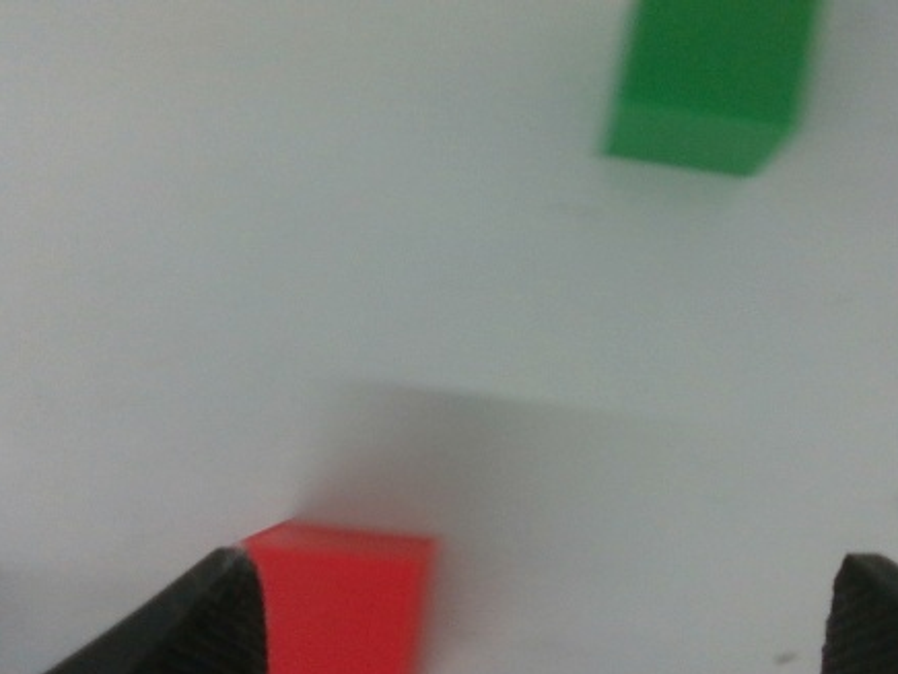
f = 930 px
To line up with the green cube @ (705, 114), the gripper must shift right.
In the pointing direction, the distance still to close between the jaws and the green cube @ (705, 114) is 156mm.
